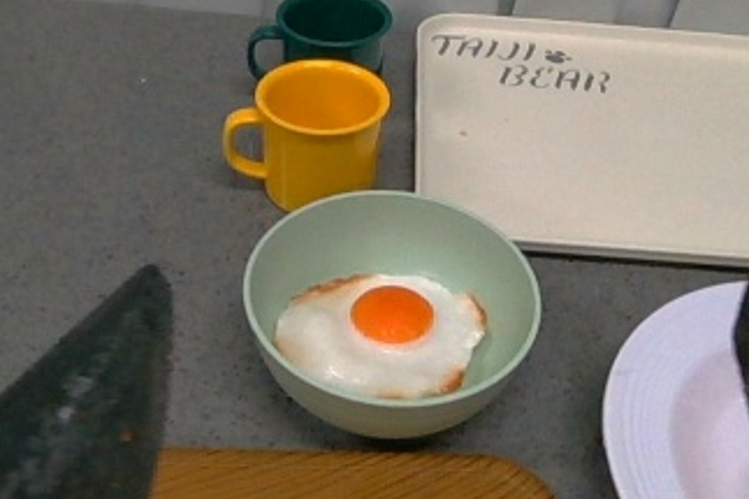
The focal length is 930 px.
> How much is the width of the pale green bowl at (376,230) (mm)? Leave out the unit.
130
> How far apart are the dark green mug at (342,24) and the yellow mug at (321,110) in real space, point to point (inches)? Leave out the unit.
3.9
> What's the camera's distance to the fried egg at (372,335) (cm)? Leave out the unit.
43.4
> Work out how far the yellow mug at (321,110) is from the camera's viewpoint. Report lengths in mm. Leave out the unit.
560
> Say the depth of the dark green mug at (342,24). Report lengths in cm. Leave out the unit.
63.9
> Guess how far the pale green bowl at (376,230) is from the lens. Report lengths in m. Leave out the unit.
0.477
